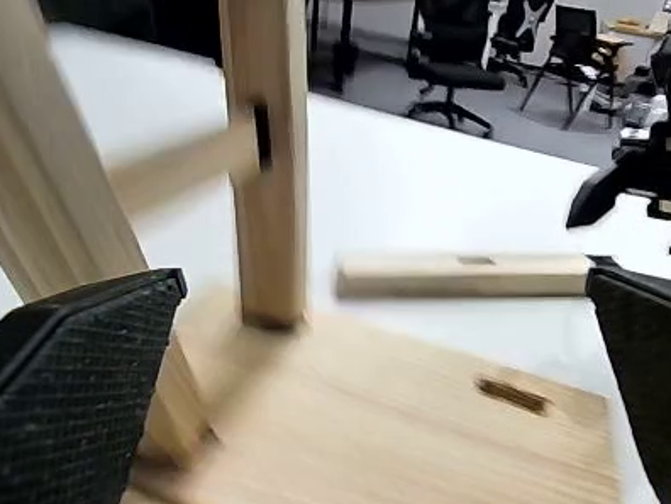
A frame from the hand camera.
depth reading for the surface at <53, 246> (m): 0.14
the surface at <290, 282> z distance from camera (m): 0.27
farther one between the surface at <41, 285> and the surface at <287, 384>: surface at <287, 384>
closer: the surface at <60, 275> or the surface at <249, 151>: surface at <60, 275>
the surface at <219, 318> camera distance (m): 0.29
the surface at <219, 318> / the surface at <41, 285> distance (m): 0.15
